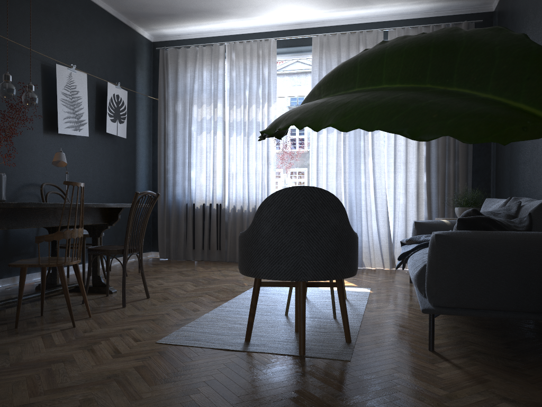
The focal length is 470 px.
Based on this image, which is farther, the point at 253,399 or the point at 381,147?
the point at 381,147

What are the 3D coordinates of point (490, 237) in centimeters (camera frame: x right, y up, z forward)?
(104, -13, 223)

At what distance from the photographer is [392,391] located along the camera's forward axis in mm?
1813

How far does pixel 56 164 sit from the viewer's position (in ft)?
12.9

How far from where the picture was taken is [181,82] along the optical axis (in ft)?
20.1

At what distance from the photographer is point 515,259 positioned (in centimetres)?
216

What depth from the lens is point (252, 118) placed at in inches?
231

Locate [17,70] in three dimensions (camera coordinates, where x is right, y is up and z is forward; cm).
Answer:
(-224, 124, 414)

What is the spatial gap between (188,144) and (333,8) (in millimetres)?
2421

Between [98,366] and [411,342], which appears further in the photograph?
[411,342]

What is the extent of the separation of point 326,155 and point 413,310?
109 inches

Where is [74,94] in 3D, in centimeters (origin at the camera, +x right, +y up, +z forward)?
(-198, 117, 473)

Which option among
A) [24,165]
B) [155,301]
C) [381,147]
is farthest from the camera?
[381,147]

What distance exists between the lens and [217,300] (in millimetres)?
3553

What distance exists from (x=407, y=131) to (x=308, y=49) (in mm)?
6132

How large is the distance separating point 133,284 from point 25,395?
247cm

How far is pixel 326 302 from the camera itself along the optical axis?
11.5 feet

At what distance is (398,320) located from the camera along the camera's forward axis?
295 centimetres

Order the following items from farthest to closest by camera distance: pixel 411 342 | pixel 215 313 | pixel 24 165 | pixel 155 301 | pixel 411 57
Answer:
pixel 24 165 > pixel 155 301 > pixel 215 313 > pixel 411 342 > pixel 411 57

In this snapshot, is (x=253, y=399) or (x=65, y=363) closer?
(x=253, y=399)

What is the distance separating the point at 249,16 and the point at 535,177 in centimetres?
370

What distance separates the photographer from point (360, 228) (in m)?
5.48

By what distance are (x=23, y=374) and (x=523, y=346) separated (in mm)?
2383
